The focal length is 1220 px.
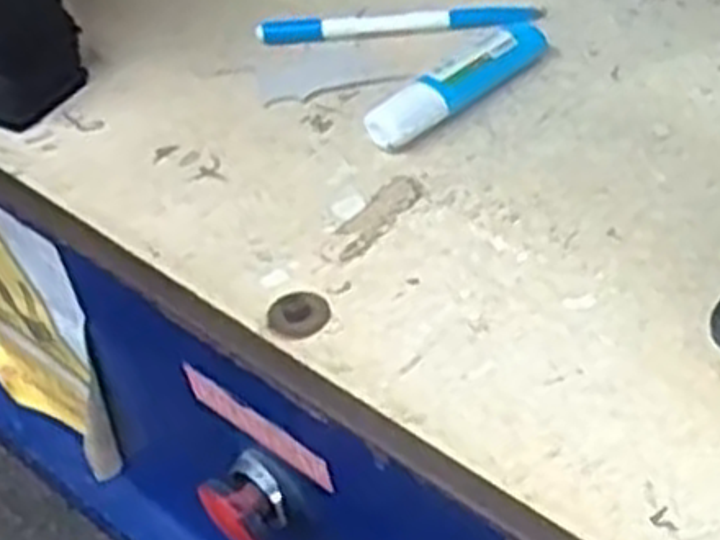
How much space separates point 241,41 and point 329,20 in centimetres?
4.5

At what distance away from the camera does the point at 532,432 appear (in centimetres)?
40.8

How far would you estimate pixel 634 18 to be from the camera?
59.1 centimetres

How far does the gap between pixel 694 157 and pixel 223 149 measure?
0.673 feet

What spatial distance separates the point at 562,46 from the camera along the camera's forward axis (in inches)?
22.49

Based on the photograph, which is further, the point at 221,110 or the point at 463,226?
the point at 221,110

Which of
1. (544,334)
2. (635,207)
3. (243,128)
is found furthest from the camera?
(243,128)

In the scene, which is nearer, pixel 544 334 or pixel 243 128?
pixel 544 334

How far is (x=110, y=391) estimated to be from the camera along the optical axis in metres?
0.592

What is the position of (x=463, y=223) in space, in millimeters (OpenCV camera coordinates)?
(42, -19, 491)

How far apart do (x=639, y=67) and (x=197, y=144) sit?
20.5cm

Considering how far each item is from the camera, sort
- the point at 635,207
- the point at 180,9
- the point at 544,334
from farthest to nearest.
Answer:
the point at 180,9 > the point at 635,207 > the point at 544,334

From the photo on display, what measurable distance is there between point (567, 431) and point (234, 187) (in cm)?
19.5

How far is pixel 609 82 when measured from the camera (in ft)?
1.818

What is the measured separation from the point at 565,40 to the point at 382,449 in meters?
0.261

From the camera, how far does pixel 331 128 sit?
0.553 metres

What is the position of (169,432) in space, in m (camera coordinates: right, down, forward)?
(-0.093, 0.080, 0.604)

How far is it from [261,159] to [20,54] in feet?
0.370

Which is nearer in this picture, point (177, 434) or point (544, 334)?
point (544, 334)

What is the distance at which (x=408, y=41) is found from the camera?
0.597 m

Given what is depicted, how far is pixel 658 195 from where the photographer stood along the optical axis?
489 mm

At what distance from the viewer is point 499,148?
1.734ft

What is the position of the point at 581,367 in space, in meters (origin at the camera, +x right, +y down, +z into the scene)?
(0.078, 0.034, 0.425)
